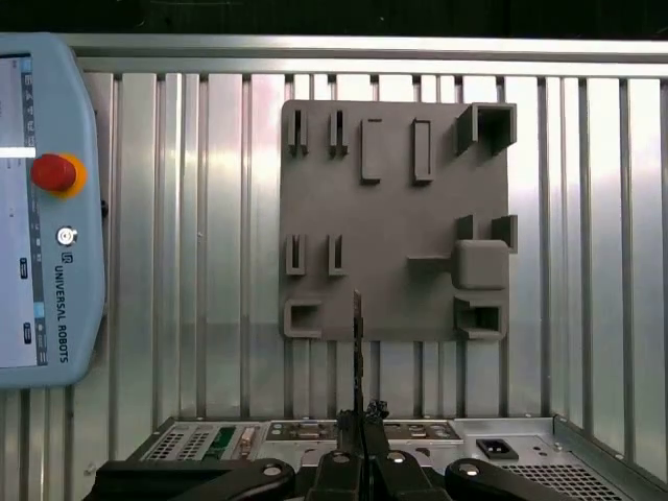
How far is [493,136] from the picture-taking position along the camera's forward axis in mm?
374

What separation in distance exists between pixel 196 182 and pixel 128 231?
0.076 m

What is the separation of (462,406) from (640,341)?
0.178 meters

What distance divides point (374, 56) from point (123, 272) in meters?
0.307

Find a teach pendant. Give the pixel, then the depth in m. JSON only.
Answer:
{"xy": [42, 209], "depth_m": 0.336}

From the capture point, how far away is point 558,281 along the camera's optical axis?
1.259 feet

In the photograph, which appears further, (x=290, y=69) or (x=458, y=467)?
(x=290, y=69)

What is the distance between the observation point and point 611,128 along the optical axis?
1.273 ft

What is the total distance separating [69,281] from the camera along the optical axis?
1.098 feet

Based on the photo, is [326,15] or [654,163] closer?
[654,163]

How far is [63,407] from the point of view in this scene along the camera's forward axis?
370 millimetres

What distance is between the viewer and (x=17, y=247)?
1.119ft

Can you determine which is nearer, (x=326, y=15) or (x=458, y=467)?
(x=458, y=467)

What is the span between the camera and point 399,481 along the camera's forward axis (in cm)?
9.7

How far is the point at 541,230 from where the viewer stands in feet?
1.261

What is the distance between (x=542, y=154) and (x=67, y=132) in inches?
16.48

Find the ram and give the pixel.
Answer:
[358, 344]

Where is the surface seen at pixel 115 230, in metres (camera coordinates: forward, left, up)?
(0.377, 0.199, 0.024)

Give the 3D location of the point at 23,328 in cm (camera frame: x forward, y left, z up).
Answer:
(34.1, 25.8, -6.0)
